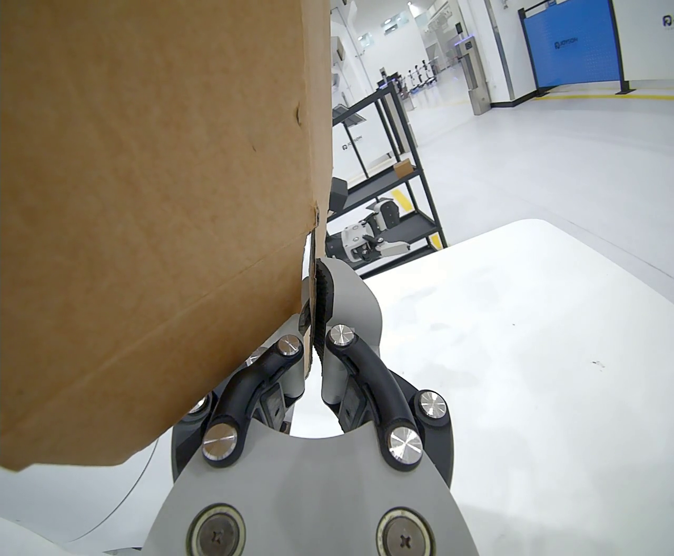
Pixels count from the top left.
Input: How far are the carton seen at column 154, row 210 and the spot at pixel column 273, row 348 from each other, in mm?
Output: 56 millimetres.
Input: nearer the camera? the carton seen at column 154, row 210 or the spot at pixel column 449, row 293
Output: The carton seen at column 154, row 210.
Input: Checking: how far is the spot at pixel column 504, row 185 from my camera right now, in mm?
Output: 1924 millimetres.
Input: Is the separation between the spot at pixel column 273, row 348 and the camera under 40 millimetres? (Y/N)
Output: N.
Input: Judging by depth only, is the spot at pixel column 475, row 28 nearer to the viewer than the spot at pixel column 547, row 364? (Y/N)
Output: N.
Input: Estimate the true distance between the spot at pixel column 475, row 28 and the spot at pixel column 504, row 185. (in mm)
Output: 2986 millimetres.
